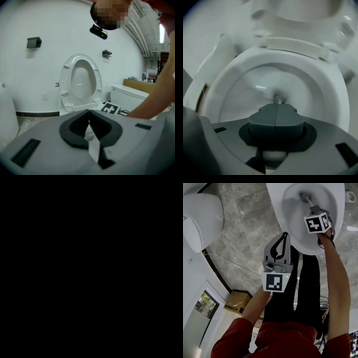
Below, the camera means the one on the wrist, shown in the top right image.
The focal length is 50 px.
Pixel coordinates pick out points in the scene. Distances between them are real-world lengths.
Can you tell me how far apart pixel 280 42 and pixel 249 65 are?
0.118m

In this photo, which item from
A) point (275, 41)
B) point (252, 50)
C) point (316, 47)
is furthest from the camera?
point (252, 50)

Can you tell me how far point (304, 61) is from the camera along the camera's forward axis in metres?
0.115

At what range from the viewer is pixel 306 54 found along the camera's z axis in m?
0.110

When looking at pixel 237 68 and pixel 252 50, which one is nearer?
pixel 237 68

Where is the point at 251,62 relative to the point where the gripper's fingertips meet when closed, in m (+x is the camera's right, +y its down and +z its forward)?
(-0.071, -0.136, 0.048)

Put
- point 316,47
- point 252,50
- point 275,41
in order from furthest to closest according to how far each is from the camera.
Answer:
point 252,50 → point 275,41 → point 316,47

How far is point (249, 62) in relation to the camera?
0.492 ft

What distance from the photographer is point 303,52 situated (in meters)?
0.110

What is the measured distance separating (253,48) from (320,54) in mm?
225

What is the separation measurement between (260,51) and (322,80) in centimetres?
20.2

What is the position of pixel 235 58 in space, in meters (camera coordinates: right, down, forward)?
(-0.120, -0.098, 0.150)

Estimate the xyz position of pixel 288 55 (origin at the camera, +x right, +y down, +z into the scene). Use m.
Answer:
(0.051, -0.095, 0.132)

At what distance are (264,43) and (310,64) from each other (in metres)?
0.164

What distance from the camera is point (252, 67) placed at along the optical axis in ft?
0.545

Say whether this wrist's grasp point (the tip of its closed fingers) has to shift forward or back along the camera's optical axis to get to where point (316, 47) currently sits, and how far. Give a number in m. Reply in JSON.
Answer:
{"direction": "back", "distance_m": 0.024}

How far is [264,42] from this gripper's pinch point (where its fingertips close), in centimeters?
21.6

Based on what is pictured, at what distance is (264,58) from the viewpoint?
0.155 m

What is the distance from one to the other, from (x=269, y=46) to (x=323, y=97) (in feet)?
0.756

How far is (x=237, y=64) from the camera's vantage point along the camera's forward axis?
135 millimetres

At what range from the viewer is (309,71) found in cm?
12.4

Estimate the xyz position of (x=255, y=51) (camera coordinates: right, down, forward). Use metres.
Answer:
(-0.053, -0.121, 0.155)

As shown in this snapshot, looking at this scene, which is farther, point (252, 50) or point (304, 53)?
point (252, 50)

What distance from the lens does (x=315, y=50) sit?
0.089 m

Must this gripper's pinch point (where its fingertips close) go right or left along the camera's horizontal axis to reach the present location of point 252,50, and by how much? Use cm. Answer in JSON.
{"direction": "left", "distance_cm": 7.7}

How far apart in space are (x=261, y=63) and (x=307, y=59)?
143 millimetres

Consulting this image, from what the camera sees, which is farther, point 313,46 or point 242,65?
point 242,65
